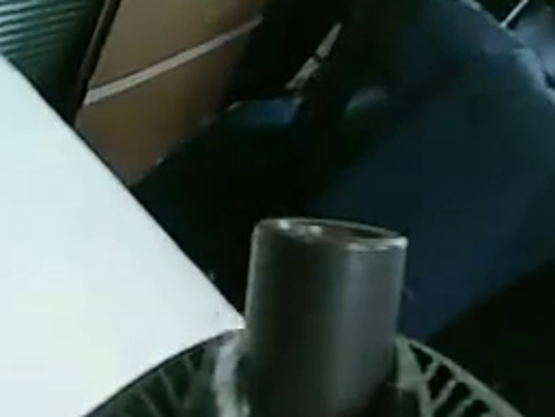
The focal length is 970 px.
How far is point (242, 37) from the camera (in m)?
1.831
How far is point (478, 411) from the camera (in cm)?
11.4
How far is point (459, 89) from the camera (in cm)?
55.0
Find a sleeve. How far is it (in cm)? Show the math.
Location: (323, 274)
Endpoints: (217, 368), (395, 383)
Size in pixels = √((395 − 217)² + (383 − 368)²) = 179 px
Real size ≈ 2.3 cm
Depth = focal length × real size / size in pixels = 970 × 2.3 / 179 = 12.5 cm
